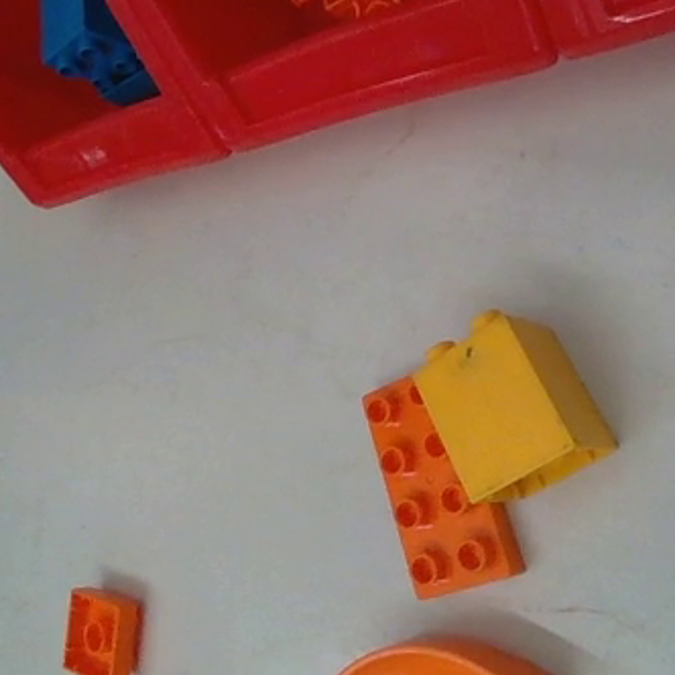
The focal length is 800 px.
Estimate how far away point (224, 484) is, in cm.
29.9
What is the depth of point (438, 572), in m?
0.22
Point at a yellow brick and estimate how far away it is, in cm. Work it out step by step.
Location: (517, 417)
Edge pixels: (443, 440), (572, 368)
Size in pixels = sqrt((572 - 443)^2 + (440 - 368)^2) = 148 px
Real size ≈ 4.0 cm
Distance from the camera = focal length * real size / size in pixels = 800 * 4.0 / 148 = 21.6 cm
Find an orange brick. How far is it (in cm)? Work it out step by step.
Location: (458, 543)
Edge pixels: (410, 379), (472, 585)
Size in pixels = sqrt((472 - 410)^2 + (585 - 379)^2) = 215 px
Real size ≈ 6.0 cm
Distance from the camera = focal length * real size / size in pixels = 800 * 6.0 / 215 = 22.3 cm
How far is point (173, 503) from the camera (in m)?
0.32
